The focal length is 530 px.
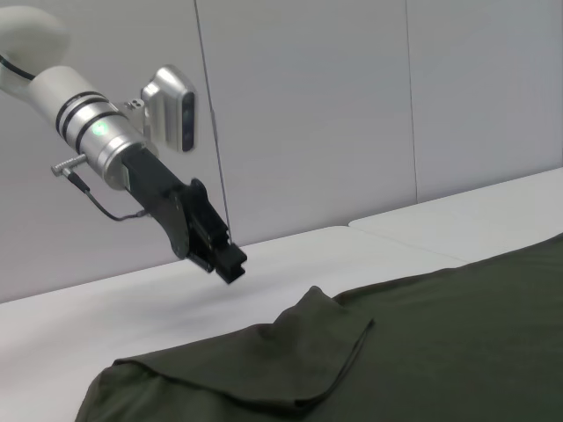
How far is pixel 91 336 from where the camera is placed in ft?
1.948

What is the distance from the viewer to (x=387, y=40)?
948mm

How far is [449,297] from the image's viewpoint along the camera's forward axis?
1.863 feet

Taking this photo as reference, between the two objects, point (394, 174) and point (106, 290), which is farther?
point (394, 174)

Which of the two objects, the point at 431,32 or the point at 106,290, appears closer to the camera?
the point at 106,290

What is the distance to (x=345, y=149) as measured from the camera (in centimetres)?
94.7

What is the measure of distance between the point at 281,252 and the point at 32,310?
350mm

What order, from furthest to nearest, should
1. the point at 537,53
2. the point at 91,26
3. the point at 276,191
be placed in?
1. the point at 537,53
2. the point at 276,191
3. the point at 91,26

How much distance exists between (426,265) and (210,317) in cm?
28.2

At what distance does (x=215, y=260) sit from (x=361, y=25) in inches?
22.49

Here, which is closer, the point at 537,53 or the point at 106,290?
the point at 106,290

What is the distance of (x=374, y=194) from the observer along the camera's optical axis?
0.994 meters

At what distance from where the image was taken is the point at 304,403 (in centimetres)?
40.6

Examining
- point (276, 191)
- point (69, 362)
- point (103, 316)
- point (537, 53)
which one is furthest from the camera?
point (537, 53)

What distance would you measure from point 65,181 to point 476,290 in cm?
55.6

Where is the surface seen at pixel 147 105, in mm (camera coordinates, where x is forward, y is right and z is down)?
(585, -152, -118)

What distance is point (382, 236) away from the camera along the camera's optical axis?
0.841 meters

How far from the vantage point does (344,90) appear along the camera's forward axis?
3.039 feet

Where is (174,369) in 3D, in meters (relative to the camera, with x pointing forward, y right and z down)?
(0.479, -0.100, 0.140)

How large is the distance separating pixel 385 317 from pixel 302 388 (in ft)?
0.470

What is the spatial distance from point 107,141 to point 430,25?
0.692 meters

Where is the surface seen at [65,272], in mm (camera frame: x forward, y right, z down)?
(769, -316, 86)

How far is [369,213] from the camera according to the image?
99.5 centimetres
